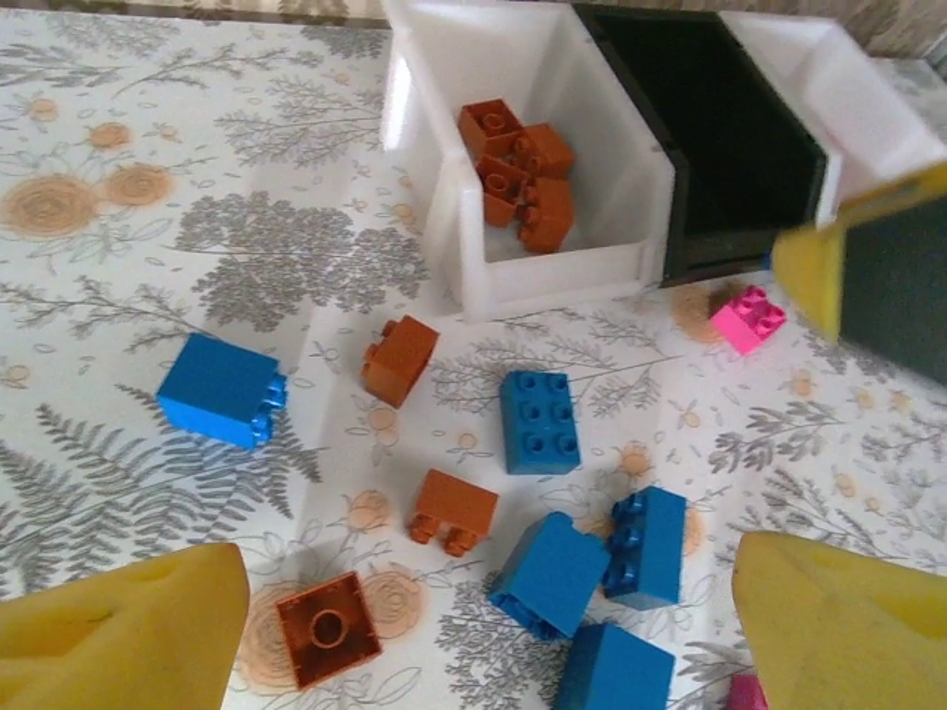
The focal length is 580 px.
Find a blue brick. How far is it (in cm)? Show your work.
Location: (540, 437)
Edge pixels: (535, 371), (544, 474)
Size in the image = sqrt((544 - 535)^2 + (474 - 371)^2) = 103 px
Actual size: about 5.1 cm
Distance = focal length * actual size / size in the image = 580 * 5.1 / 103 = 28.7 cm
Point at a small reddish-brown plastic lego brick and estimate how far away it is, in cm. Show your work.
Location: (327, 624)
Edge pixels: (309, 589), (343, 670)
Size in the image = sqrt((343 - 309)^2 + (670 - 589)^2) = 88 px
Actual size: about 3.1 cm
Distance = focal length * actual size / size in the image = 580 * 3.1 / 88 = 20.4 cm
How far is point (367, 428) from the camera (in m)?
0.274
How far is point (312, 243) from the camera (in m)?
0.316
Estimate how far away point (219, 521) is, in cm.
23.8
